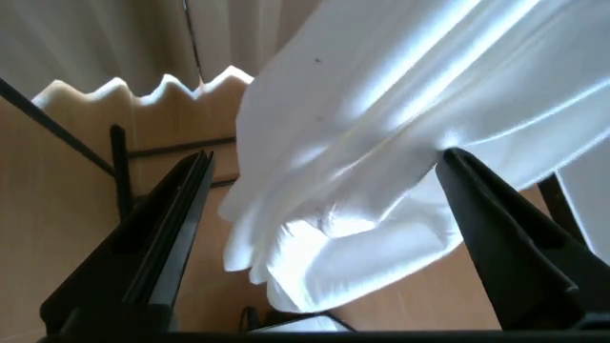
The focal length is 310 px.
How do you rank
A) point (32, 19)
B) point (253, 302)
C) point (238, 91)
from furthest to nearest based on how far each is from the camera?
1. point (238, 91)
2. point (253, 302)
3. point (32, 19)

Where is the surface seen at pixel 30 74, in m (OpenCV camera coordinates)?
(-0.876, -0.312, 1.000)

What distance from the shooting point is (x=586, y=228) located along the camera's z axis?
49.88 inches

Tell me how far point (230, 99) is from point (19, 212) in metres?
0.794

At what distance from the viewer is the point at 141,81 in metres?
1.111

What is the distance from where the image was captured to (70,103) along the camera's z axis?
3.681 ft

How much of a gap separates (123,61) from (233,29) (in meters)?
0.367

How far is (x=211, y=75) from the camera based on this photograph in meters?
1.207

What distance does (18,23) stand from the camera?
0.806 metres

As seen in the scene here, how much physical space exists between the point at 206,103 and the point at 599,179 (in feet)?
5.144

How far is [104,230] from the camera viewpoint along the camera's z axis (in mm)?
1023

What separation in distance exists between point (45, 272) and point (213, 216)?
1.733ft

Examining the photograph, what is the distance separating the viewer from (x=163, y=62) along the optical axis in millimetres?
1113

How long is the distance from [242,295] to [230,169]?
1.476 feet

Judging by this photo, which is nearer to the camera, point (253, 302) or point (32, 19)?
point (32, 19)

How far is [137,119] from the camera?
1.153m

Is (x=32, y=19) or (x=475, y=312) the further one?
(x=475, y=312)

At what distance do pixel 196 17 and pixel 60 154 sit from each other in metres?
0.679

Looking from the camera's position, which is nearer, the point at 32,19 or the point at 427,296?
the point at 32,19

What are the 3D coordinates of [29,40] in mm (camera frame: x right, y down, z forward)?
(-765, -367, 868)

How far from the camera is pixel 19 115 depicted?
107.9 centimetres

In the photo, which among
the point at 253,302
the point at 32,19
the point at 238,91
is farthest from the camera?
the point at 238,91

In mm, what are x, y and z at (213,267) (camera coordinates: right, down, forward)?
(-298, 326, 1053)
